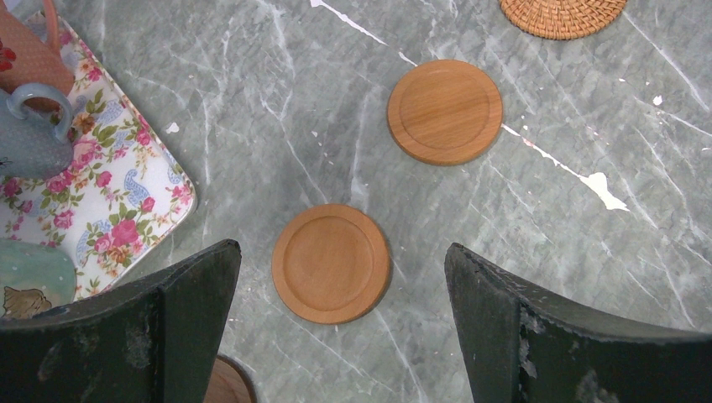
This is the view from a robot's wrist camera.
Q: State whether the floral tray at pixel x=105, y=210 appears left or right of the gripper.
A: left
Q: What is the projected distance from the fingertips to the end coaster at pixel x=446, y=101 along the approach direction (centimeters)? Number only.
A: 16.6
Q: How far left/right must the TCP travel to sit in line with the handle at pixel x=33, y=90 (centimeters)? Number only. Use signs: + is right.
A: -23.9
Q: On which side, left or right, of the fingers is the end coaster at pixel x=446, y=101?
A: right
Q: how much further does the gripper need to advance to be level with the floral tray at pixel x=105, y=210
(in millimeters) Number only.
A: 114
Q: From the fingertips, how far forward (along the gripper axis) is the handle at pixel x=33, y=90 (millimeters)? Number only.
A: 155
